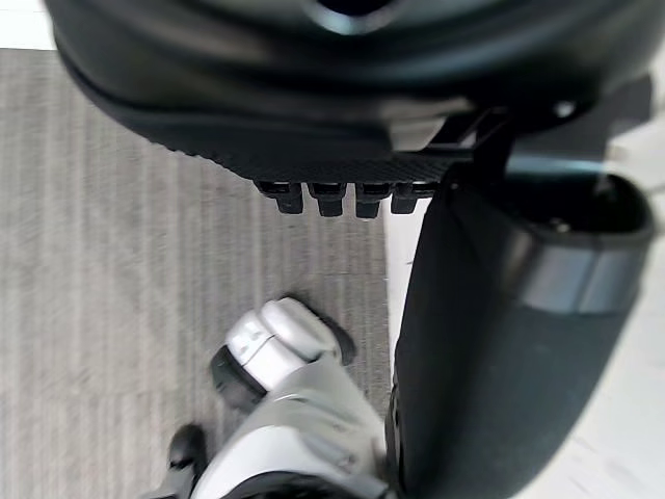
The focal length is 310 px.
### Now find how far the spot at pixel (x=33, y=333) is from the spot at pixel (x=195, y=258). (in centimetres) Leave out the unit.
29.0

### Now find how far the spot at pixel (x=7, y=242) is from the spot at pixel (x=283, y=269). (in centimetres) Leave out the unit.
47.4

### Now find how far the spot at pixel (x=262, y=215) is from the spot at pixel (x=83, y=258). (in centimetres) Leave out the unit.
31.9

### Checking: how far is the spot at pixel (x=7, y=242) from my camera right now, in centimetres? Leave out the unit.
52.5

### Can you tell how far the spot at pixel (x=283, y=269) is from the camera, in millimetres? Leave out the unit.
612

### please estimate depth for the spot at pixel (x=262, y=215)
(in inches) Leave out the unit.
24.3

